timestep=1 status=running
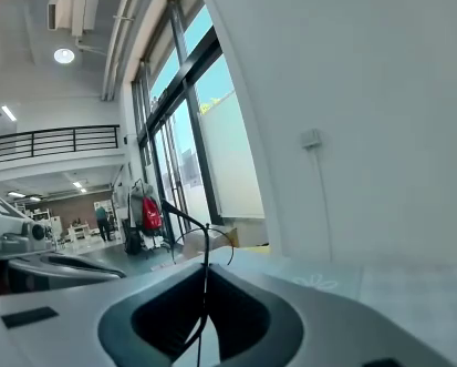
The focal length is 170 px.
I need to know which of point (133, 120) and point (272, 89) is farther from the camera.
point (133, 120)
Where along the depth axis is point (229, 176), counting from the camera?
roughly 1.81 m
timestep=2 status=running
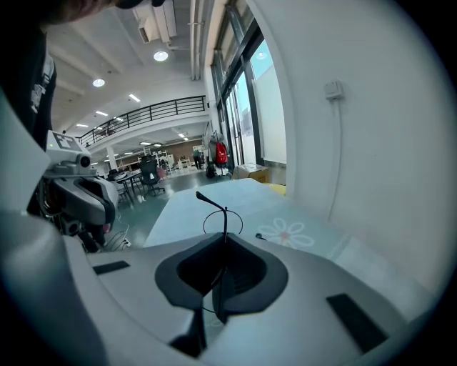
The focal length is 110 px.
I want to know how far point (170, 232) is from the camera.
roughly 0.34 m
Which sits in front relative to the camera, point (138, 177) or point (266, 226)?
point (266, 226)
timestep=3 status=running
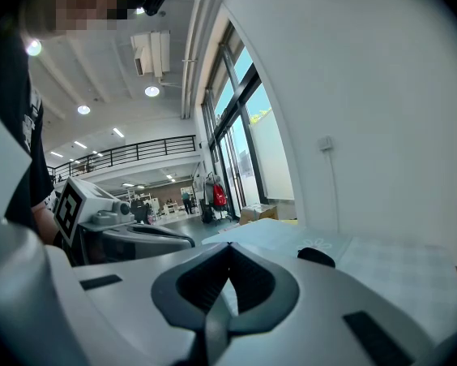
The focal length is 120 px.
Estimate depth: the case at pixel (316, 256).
roughly 0.35 m
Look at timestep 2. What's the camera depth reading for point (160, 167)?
roughly 4.50 m
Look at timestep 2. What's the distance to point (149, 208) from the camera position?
roughly 2.20 m
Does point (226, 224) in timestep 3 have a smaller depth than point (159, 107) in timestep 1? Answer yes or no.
no
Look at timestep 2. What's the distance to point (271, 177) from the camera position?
roughly 1.71 m
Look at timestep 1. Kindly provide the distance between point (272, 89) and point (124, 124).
roughly 4.24 m
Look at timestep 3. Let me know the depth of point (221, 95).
roughly 3.17 m
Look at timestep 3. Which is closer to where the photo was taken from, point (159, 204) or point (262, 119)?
point (262, 119)
